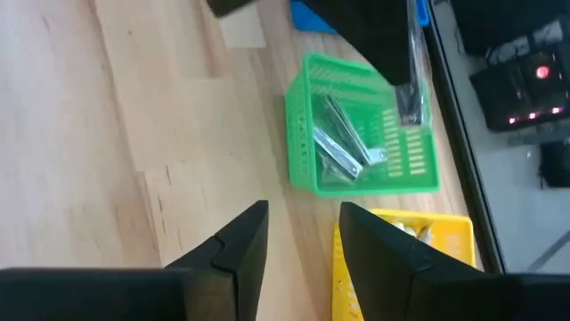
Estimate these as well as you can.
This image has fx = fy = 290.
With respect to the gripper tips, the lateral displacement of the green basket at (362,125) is 7.6 cm to the right.
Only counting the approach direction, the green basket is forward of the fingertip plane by 21.4 cm.
